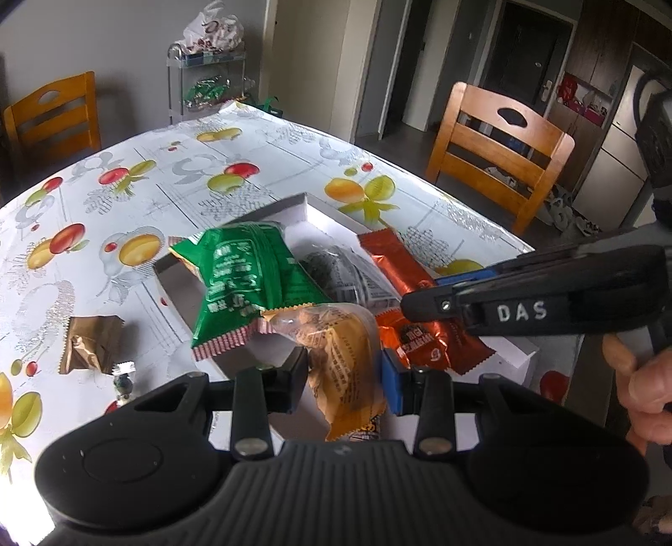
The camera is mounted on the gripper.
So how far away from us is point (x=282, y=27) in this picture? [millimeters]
1382 mm
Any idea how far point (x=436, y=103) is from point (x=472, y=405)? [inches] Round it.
141 in
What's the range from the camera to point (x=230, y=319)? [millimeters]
195 mm
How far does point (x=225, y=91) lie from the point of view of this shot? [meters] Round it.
1.17 m
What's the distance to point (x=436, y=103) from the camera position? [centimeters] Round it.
290 cm
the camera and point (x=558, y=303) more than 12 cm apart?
no
